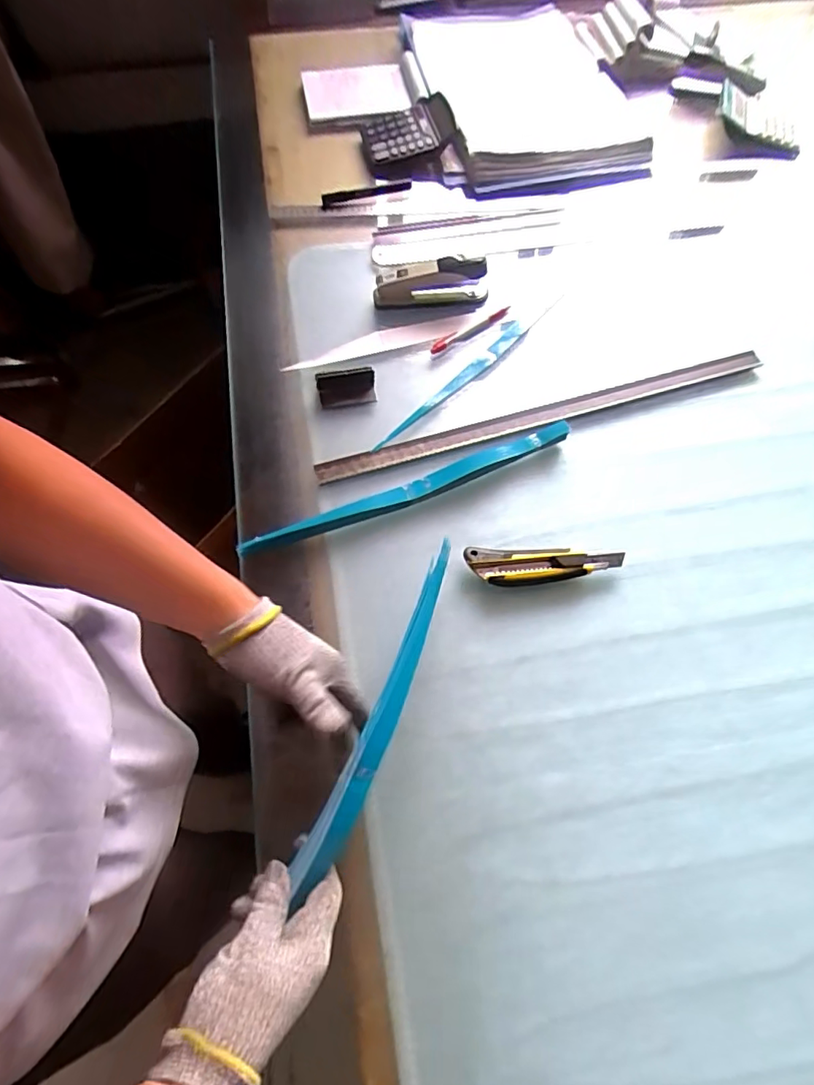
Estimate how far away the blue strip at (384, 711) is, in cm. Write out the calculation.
Opposite edges: (449, 557), (289, 897)
Real size across the line of sight ≈ 30.0 cm
Apparent size = √((449 - 289)² + (897 - 557)²) = 376 px
Focal length ≈ 530 px
Depth = focal length × real size / apparent size = 530 × 30.0 / 376 = 42.3 cm
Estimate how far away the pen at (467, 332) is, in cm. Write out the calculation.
Opposite edges: (430, 351), (509, 310)
Real size across the line of sight ≈ 11.3 cm
Apparent size = √((509 - 430)² + (351 - 310)²) = 89 px
Depth = focal length × real size / apparent size = 530 × 11.3 / 89 = 67.3 cm
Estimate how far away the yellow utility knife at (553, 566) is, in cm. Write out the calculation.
Opposite edges: (466, 564), (622, 566)
Real size across the line of sight ≈ 16.0 cm
Apparent size = √((622 - 466)² + (566 - 564)²) = 156 px
Depth = focal length × real size / apparent size = 530 × 16.0 / 156 = 54.4 cm
